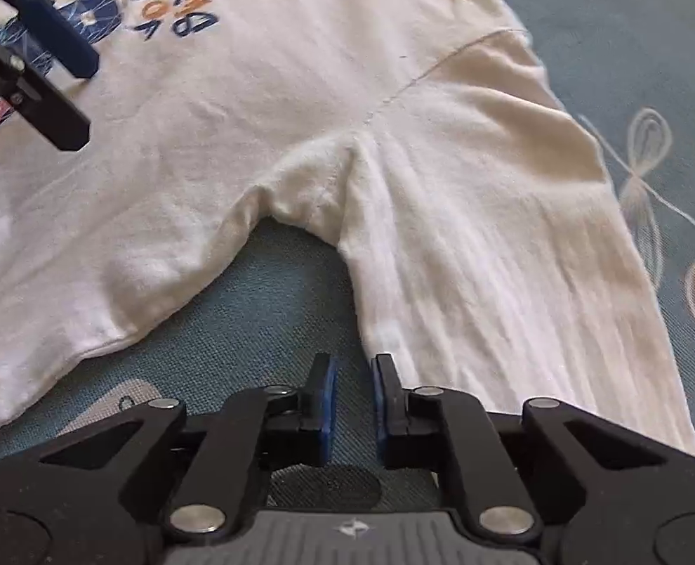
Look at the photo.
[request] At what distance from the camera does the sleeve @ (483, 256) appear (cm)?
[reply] 20.1
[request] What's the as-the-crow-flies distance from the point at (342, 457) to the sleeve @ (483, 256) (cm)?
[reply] 9.4
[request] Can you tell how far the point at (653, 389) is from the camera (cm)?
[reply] 18.5
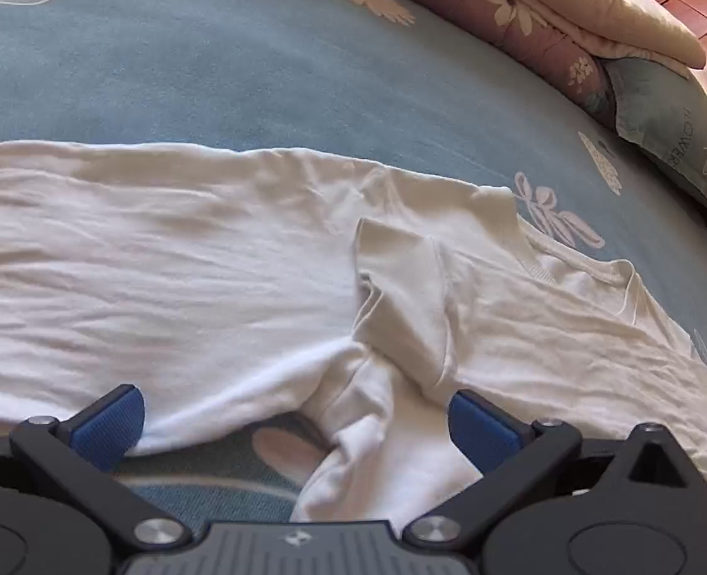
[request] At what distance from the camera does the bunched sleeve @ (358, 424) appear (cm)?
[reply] 15.9
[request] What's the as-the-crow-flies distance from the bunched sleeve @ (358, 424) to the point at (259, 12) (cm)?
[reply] 35.6
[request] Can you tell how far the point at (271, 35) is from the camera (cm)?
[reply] 33.3
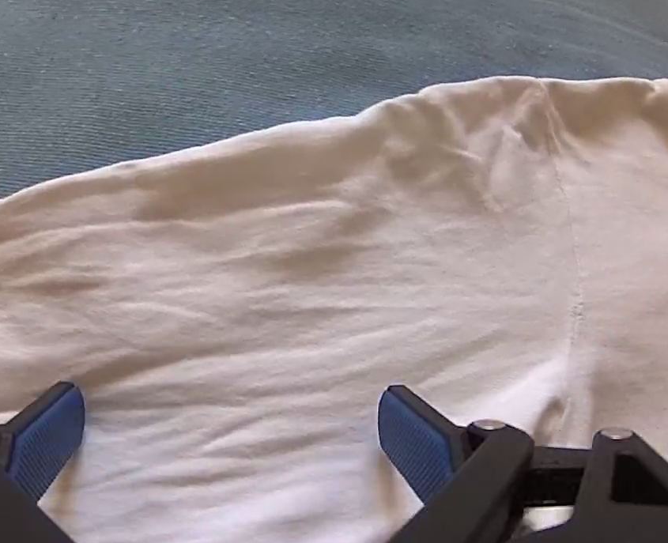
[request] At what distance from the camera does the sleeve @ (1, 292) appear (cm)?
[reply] 14.9
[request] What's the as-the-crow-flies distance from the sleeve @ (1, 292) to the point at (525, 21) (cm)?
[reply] 26.0
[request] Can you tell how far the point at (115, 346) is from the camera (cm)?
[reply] 15.1
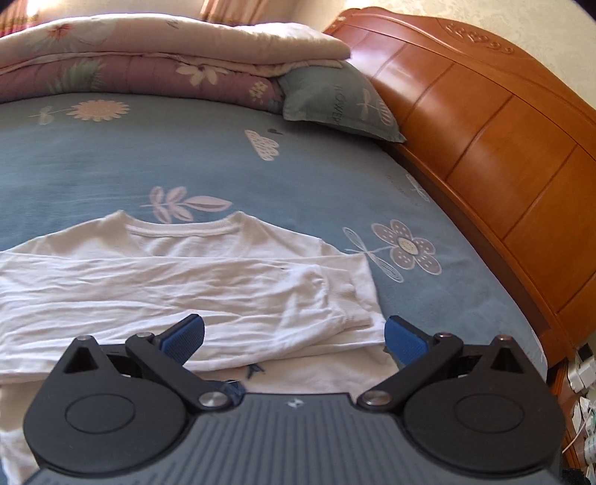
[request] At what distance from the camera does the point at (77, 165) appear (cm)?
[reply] 31.2
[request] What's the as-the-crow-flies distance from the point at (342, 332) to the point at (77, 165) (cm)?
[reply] 44.1
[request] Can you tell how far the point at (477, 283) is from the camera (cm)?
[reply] 51.4
